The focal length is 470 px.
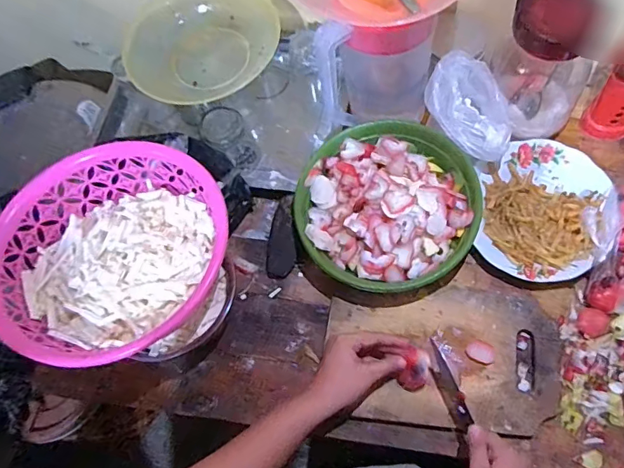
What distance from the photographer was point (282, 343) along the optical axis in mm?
643

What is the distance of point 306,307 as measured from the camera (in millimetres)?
658

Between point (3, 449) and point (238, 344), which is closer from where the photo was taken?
point (238, 344)

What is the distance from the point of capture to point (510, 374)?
1.823 feet

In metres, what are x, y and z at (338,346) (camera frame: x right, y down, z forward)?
(0.033, 0.129, 0.532)

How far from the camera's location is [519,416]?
1.740 feet

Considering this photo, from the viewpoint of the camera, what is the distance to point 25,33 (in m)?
1.20

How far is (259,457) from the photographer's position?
0.46 m

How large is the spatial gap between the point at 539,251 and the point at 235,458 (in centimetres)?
44.3

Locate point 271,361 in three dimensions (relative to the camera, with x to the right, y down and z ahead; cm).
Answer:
(-5.1, 17.2, 63.7)

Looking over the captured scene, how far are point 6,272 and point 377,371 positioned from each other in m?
0.43

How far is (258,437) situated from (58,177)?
0.39 metres

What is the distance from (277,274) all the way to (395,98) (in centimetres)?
30.4

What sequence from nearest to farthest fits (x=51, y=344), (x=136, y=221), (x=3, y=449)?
(x=51, y=344) → (x=136, y=221) → (x=3, y=449)

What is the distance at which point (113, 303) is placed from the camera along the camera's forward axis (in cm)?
55.2

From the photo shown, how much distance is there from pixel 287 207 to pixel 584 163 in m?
0.43

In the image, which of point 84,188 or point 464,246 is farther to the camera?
point 84,188

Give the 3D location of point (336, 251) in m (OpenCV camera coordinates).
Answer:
(0.036, 0.025, 0.623)

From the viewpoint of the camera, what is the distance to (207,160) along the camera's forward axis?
70.5cm

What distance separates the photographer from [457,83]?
62.2cm

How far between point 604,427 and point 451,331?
21.7cm

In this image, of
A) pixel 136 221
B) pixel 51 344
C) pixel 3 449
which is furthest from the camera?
pixel 3 449

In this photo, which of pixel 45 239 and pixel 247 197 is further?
pixel 247 197
